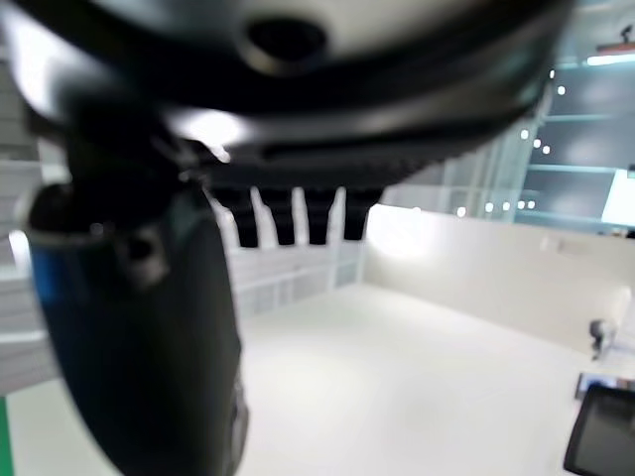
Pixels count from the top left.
Q: Report the depth value at the point at (143, 323).
[A] 6.0 cm [B] 3.2 cm [C] 11.3 cm
A: A
Q: Report the depth value at the point at (180, 430).
[A] 7.0 cm [B] 12.0 cm [C] 2.4 cm [D] 4.1 cm
A: A
Q: Report the depth value at the point at (226, 289).
[A] 4.9 cm [B] 2.9 cm [C] 8.5 cm [D] 14.5 cm
A: C
Q: Report the depth value at the point at (359, 389).
[A] 124.6 cm [B] 58.5 cm [C] 27.4 cm [D] 265.4 cm
A: A
Q: Report the depth value at the point at (238, 147).
[A] 2.8 cm [B] 1.9 cm [C] 4.0 cm [D] 5.7 cm
A: D
